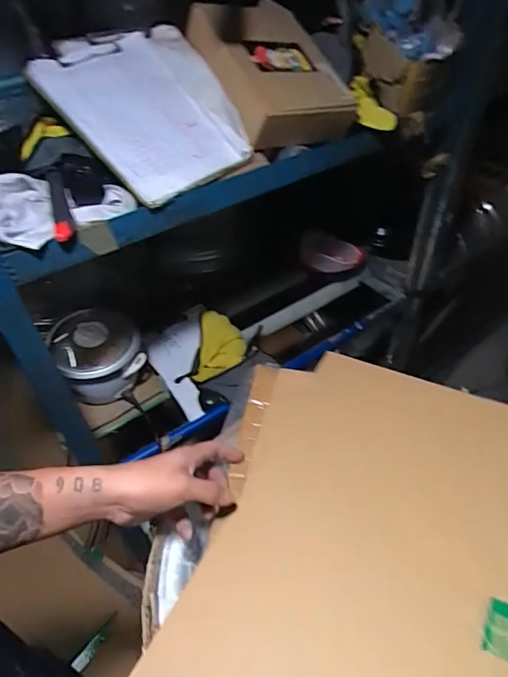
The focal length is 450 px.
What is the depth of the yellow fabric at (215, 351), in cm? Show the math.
Endpoints: (224, 315), (199, 383)
Real size ~ 18.6 cm
Size in pixels = sqrt((224 - 199)**2 + (383 - 315)**2) = 72 px
Depth = focal length * real size / size in pixels = 450 * 18.6 / 72 = 116.2 cm
